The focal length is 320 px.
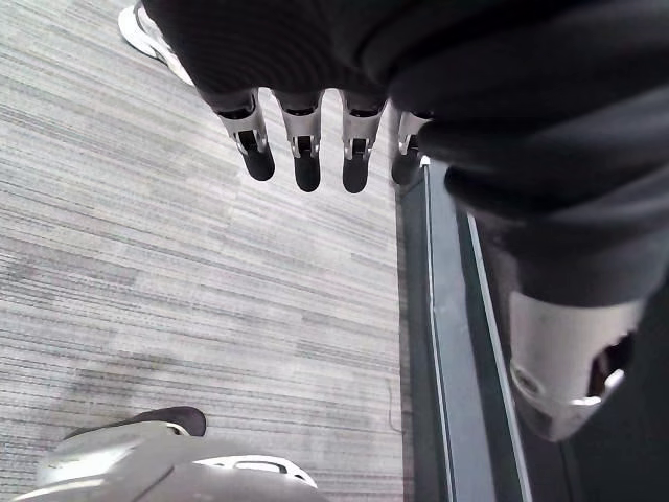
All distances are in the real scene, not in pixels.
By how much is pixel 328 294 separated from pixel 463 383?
0.348 m

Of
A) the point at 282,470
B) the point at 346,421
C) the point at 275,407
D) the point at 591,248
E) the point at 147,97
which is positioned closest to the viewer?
the point at 591,248

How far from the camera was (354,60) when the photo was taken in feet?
0.224

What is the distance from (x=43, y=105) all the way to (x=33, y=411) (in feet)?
1.863

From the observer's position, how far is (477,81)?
2.07 inches

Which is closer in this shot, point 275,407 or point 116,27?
point 275,407

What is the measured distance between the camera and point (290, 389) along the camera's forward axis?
2.055ft

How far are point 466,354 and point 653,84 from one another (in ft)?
2.397

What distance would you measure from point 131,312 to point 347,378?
43.7 centimetres

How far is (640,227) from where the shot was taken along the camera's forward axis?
5.7 centimetres

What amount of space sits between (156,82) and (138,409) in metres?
0.721

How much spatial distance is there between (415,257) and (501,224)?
2.616ft

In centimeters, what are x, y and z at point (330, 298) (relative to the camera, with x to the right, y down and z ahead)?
(-3.1, 8.8, 75.6)

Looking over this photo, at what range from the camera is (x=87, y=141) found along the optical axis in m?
0.629

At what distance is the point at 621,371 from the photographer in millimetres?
77

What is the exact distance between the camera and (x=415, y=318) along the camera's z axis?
2.559 feet

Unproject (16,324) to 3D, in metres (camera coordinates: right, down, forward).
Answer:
(-0.497, 0.095, 0.475)

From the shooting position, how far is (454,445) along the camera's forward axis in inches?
23.06

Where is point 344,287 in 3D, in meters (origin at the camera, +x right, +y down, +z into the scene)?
(0.001, 0.063, 0.788)

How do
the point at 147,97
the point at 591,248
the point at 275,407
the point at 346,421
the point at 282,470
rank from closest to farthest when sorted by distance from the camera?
1. the point at 591,248
2. the point at 282,470
3. the point at 275,407
4. the point at 346,421
5. the point at 147,97

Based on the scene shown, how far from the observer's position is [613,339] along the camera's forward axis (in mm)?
71

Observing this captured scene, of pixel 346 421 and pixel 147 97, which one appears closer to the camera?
pixel 346 421

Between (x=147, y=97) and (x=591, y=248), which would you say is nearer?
(x=591, y=248)
